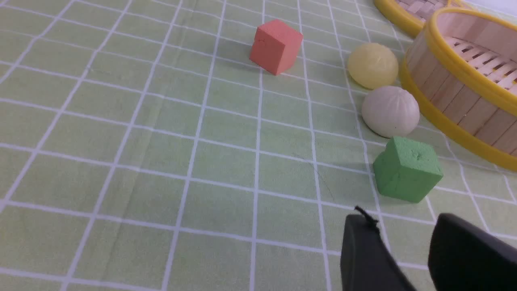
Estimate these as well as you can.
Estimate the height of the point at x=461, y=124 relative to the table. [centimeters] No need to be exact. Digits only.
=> 2
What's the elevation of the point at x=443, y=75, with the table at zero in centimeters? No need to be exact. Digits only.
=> 4
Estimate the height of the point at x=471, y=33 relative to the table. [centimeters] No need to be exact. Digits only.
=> 4
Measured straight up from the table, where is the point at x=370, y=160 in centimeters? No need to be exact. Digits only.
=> 0
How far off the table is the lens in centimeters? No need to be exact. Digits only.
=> 20
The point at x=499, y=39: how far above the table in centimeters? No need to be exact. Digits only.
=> 5
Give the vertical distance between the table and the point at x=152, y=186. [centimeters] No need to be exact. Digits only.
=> 0
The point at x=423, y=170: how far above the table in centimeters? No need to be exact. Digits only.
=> 3
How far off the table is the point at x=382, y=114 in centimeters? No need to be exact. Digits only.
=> 2
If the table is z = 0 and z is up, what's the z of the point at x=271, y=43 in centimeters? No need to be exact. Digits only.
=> 3
